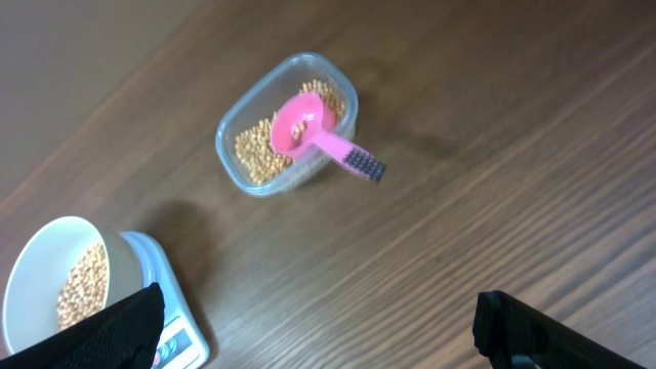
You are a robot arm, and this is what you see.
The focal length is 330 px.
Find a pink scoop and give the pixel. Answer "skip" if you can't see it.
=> 302,123
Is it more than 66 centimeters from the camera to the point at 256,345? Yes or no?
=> No.
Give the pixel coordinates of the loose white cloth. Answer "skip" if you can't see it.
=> skip
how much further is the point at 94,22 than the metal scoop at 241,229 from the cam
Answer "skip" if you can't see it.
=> skip
